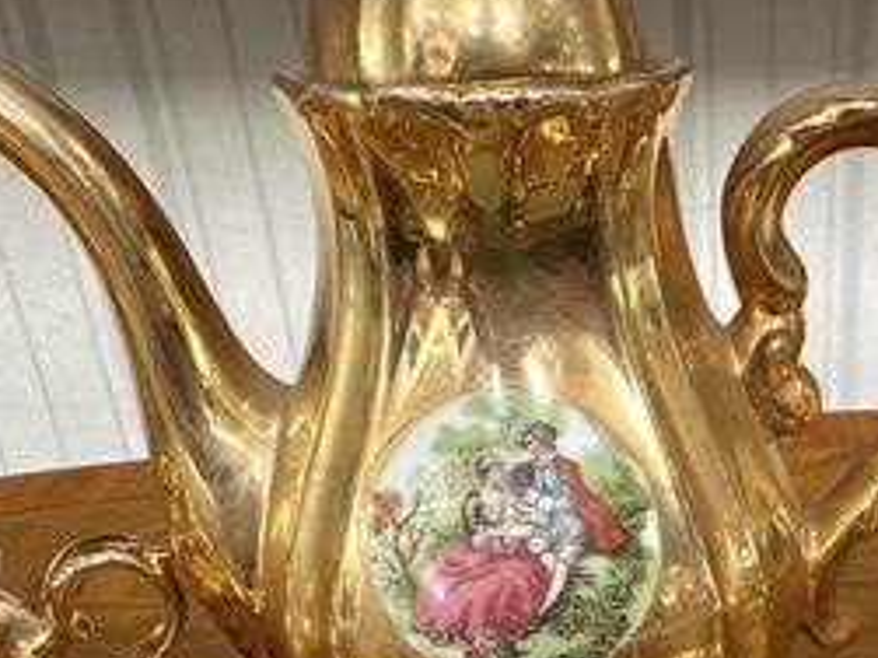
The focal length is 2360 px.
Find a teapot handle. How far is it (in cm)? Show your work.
Pixel: (785, 292)
Endpoints: (827, 642), (876, 82)
Span in pixels = √((876 - 827)² + (642 - 82)²) = 562 px
Physical span ≈ 9.3 cm
Depth = focal length × physical span / span in pixels = 2360 × 9.3 / 562 = 39.1 cm
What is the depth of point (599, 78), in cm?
35.1
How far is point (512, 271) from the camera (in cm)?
36.0
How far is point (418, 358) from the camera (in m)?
0.362
